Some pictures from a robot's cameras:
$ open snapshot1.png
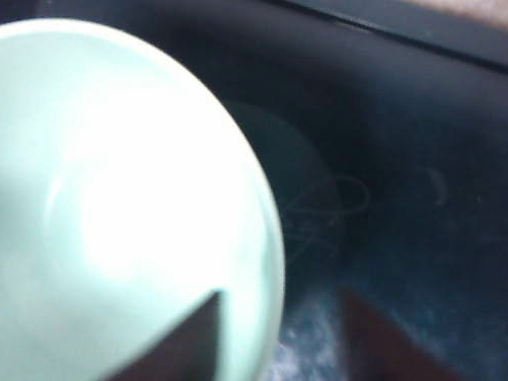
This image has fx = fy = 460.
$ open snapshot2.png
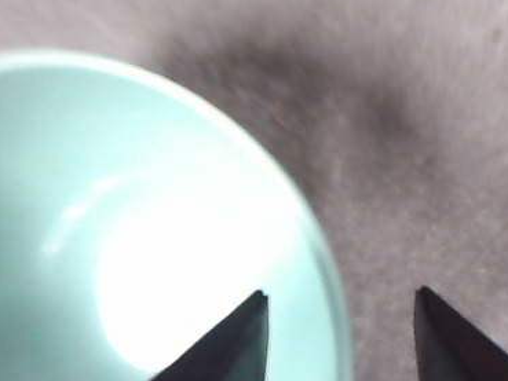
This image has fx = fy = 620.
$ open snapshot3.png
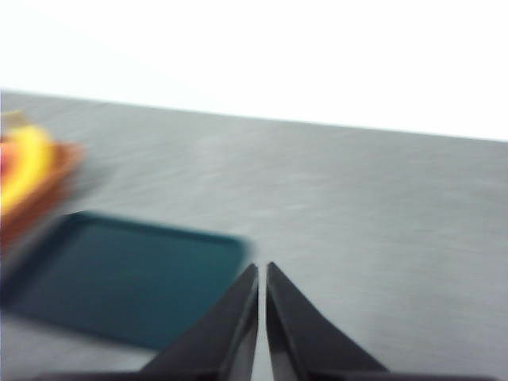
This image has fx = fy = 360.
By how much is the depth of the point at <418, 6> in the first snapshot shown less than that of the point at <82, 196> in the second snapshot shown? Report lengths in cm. 2.9 cm
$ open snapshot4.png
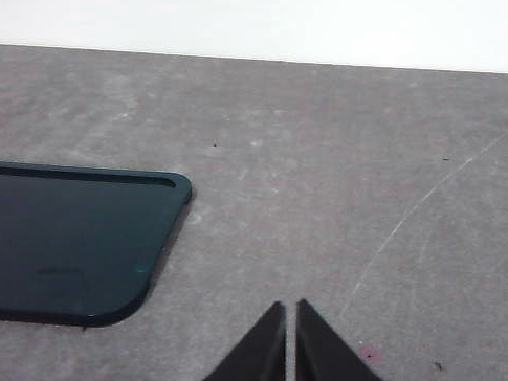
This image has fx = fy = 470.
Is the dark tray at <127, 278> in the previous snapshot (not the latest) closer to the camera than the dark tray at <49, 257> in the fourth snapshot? no
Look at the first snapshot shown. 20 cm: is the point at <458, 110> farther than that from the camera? no
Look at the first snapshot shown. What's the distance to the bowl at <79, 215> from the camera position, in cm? 16.1 cm
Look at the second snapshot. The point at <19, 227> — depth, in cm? 17.0 cm
